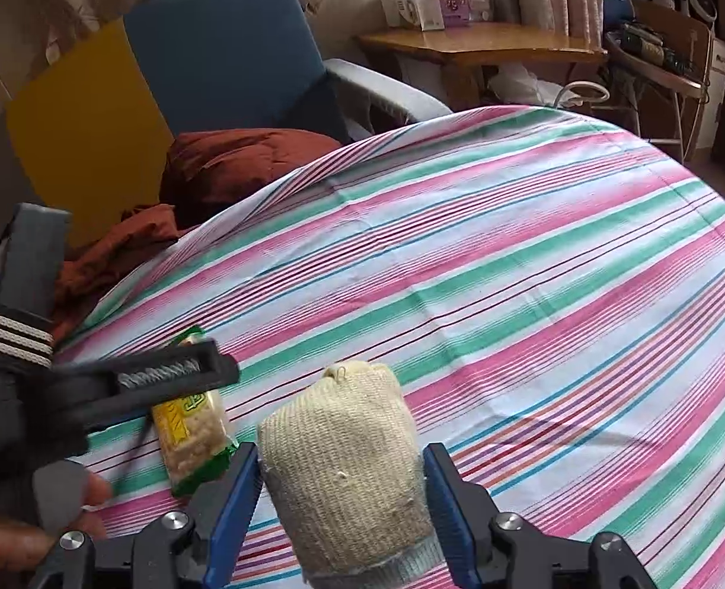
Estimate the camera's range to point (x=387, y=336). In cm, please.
22.4 cm
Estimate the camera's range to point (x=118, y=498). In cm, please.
17.6 cm
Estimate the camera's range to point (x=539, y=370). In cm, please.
18.9 cm
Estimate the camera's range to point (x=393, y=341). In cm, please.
22.1 cm
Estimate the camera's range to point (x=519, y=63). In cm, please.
66.8 cm
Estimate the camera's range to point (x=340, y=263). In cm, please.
27.4 cm
